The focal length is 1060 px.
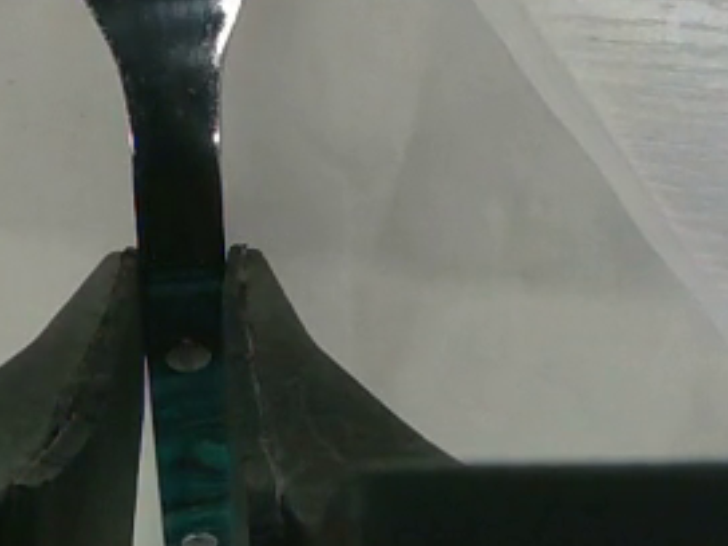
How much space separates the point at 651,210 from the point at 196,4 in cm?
7.7

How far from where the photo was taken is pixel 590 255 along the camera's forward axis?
165 millimetres

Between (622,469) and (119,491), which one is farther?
(119,491)

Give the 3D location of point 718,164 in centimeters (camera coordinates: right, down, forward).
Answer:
(5.0, -1.6, 15.6)

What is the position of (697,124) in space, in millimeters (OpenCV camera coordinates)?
(46, -21, 153)

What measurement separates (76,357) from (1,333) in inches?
3.21

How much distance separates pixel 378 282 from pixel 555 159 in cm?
3.3

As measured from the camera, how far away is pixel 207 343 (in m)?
0.144

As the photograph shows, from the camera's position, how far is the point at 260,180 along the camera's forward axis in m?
0.157

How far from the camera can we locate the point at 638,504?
0.116 ft

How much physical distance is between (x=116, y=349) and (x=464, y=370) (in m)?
0.083

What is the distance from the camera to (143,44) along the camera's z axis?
0.120 metres

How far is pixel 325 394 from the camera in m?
0.094

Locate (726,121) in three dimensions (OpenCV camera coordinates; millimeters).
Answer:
(50, -21, 152)

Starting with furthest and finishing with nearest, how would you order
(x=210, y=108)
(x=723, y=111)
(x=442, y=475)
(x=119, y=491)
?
(x=723, y=111) > (x=210, y=108) > (x=119, y=491) > (x=442, y=475)

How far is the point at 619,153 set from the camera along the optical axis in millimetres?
155

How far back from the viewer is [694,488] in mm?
36

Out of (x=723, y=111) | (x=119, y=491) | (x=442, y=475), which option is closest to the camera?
(x=442, y=475)

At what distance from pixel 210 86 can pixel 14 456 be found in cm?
5.9

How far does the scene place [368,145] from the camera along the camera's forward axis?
0.154 m

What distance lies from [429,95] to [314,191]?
2.3 centimetres

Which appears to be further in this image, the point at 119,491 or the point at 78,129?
the point at 78,129

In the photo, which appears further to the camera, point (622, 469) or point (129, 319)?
point (129, 319)
